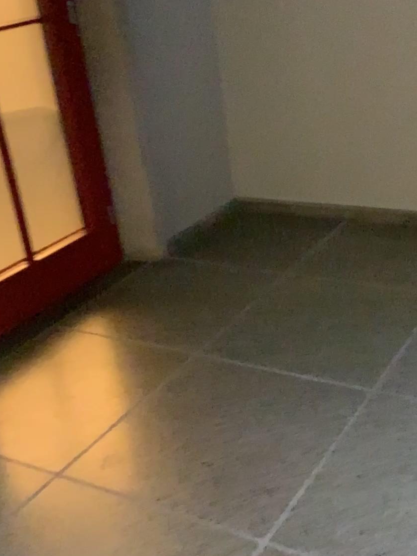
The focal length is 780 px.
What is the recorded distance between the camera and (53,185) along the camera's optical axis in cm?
331

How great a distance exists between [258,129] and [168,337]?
1.43m

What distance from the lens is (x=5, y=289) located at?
314 centimetres

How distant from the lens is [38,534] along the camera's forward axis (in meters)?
2.02

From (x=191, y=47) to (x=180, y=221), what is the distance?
84cm

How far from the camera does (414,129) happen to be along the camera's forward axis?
137 inches

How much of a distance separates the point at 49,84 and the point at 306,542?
212cm

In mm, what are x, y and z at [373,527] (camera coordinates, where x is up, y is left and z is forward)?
(-611, -404, 1895)

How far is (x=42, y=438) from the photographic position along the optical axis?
242cm

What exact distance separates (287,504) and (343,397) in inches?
20.6

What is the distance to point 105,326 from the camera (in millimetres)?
3073

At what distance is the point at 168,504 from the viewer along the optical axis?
2063 millimetres

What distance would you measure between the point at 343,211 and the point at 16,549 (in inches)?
95.3

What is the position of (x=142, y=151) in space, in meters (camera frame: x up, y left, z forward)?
(0.55, 0.29, 3.46)

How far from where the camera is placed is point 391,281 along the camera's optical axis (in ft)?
10.3

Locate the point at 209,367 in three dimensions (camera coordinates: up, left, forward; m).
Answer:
(-0.31, 0.00, 2.70)

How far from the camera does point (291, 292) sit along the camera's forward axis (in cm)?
316
